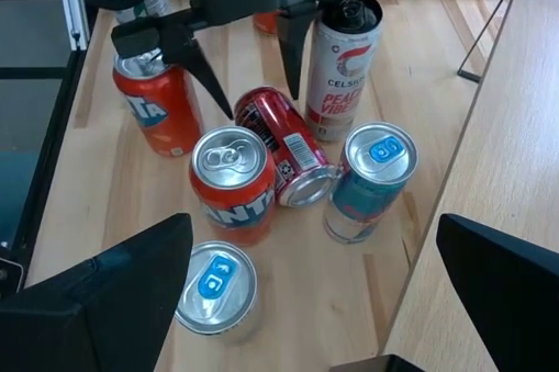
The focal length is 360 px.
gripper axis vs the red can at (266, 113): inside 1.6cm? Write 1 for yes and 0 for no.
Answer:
0
